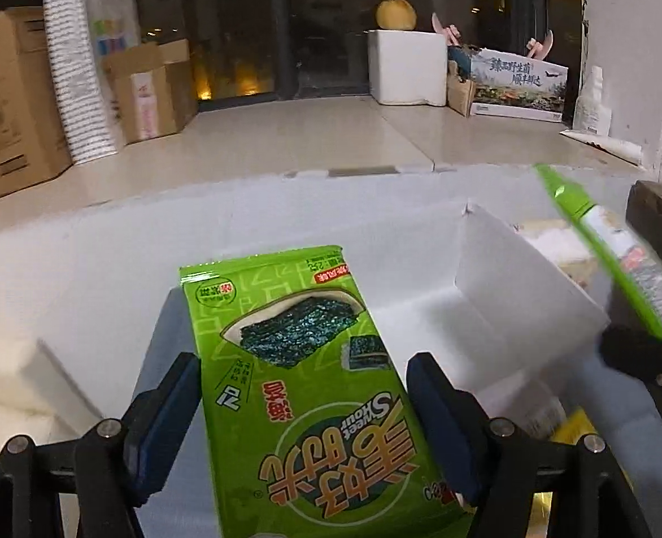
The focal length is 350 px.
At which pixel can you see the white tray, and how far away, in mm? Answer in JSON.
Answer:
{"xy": [528, 304], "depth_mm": 300}

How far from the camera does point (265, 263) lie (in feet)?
0.486

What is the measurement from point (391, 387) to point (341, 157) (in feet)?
1.279

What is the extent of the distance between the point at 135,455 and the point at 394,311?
0.346 m

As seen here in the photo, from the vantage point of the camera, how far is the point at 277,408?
102 mm

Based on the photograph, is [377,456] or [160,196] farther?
[160,196]

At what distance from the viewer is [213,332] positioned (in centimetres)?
12.2

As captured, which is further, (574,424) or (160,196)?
(160,196)

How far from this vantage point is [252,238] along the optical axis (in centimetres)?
45.1

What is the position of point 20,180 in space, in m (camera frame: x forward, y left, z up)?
(0.493, 0.648, 0.186)

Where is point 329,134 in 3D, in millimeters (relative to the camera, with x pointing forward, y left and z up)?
(543, 1, 222)

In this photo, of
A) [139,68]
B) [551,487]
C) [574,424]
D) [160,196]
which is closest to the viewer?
[551,487]

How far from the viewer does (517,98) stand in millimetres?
656

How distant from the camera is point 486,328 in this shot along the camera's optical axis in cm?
34.9

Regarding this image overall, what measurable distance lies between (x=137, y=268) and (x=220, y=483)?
451 millimetres

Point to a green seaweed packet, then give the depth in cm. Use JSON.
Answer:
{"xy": [308, 411], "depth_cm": 10.1}

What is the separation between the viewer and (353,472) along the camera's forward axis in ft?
0.288

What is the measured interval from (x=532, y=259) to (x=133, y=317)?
0.570 metres

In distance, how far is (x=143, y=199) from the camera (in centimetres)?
39.9
